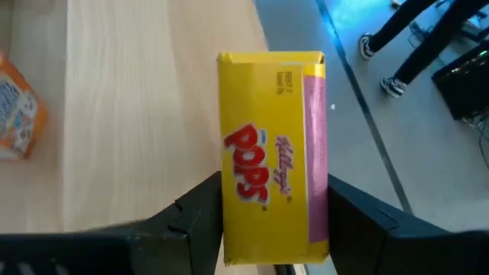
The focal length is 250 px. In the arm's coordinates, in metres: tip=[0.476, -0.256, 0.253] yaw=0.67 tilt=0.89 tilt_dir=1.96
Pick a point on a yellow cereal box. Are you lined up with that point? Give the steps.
Yellow cereal box: pixel (272, 82)
Spot straight below the gripper: (274, 180)
Gap right in the image ≈ -0.016 m
Gap up in the image ≈ 0.022 m
Image right, in the arm's axes = (cos(yaw), sin(yaw)) = (cos(0.67), sin(0.67)) = (0.784, 0.621)
Image up, in the arm's axes = (-sin(yaw), cos(yaw)) = (-0.621, 0.784)
Move = gap right × image right + gap up × image up = -0.016 × (0.784, 0.621) + 0.022 × (-0.621, 0.784) = (-0.026, 0.007) m
Target = tip + move = (0.476, -0.256) + (-0.026, 0.007) = (0.450, -0.249) m
Distance to move = √((-0.026)² + 0.007²) = 0.027 m
Lined up (within 0.02 m)? 0.027 ≥ 0.02, so no
